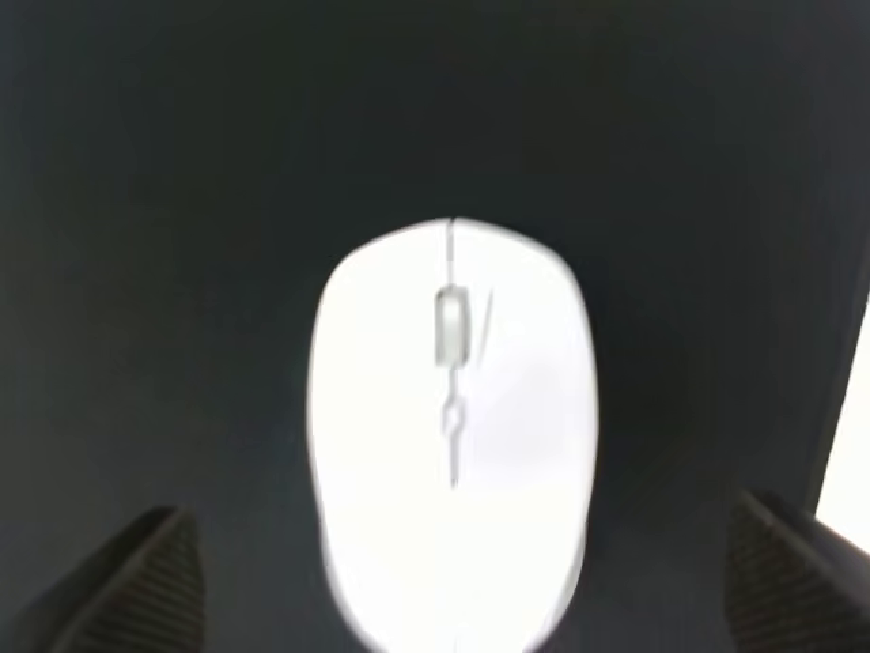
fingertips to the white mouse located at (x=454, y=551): 3 inches.
